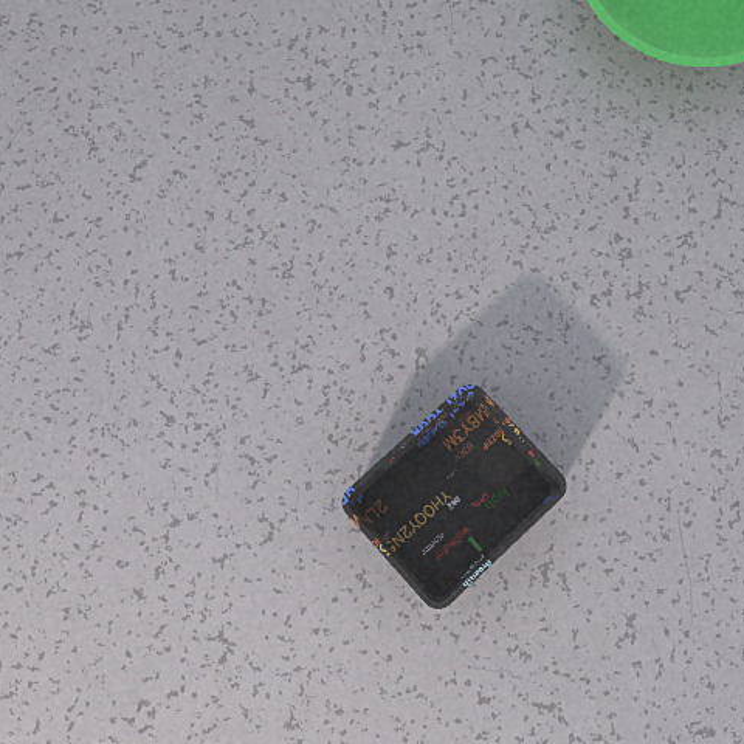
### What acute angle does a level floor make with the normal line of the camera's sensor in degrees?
78 deg

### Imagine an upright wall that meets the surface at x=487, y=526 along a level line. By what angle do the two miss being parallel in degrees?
90 deg

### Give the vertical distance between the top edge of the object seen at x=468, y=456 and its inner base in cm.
3.1 cm

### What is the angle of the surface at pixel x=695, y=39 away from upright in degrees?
55 deg

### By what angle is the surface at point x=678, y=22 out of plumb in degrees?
88 deg

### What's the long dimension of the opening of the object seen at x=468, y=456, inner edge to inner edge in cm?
7.3 cm

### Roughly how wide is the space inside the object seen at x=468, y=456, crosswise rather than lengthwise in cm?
5.9 cm

